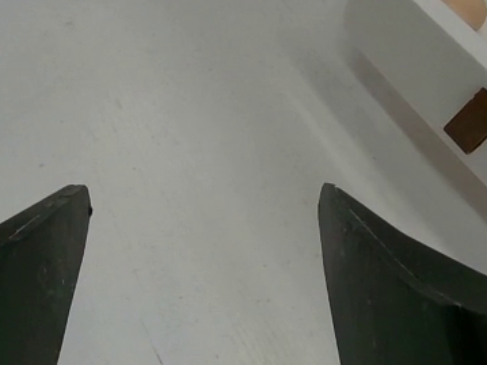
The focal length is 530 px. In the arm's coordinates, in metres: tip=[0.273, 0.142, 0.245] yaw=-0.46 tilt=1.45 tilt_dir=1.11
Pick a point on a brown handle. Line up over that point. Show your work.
Brown handle: pixel (476, 120)
Where the gripper would land: (204, 355)
Error right in the picture ≈ 0.148 m
Error up in the picture ≈ 0.102 m
Picture right, in the arm's axes = (cos(yaw), sin(yaw)) = (cos(-0.46), sin(-0.46)) = (0.896, -0.444)
Picture up, in the arm's axes = (-sin(yaw), cos(yaw)) = (0.444, 0.896)
Move = error right × picture right + error up × picture up = 0.148 × (0.896, -0.444) + 0.102 × (0.444, 0.896) = (0.178, 0.026) m
New position = tip + move = (0.273, 0.142) + (0.178, 0.026) = (0.451, 0.168) m
Distance to move = √(0.178² + 0.026²) = 0.180 m
Already lined up (within 0.02 m)? 0.180 ≥ 0.02, so no
